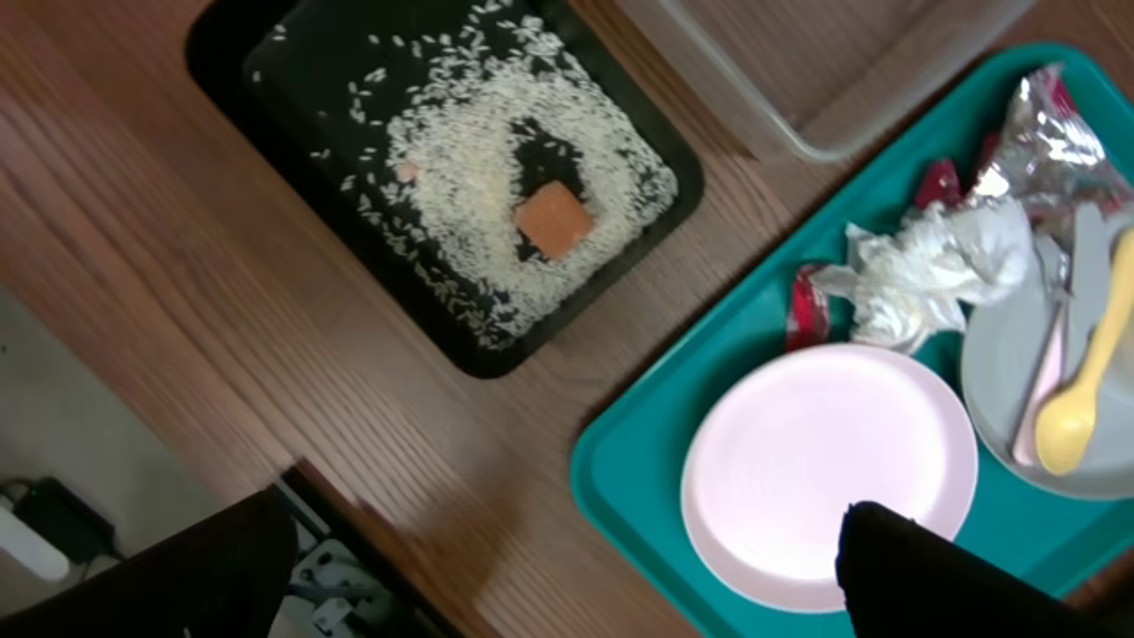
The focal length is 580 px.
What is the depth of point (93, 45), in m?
0.364
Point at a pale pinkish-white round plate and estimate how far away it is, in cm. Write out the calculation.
Pixel: (837, 431)
Edge pixels: (698, 552), (952, 392)
Size in the image = sqrt((952 - 698)^2 + (552 - 392)^2) = 300 px
True size ≈ 18.9 cm
Distance from the camera = focal length * true size / size in the image = 580 * 18.9 / 300 = 36.5 cm
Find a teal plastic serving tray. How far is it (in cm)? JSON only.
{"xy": [1049, 537], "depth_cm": 39.0}
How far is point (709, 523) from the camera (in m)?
0.387
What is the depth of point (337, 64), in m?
0.357
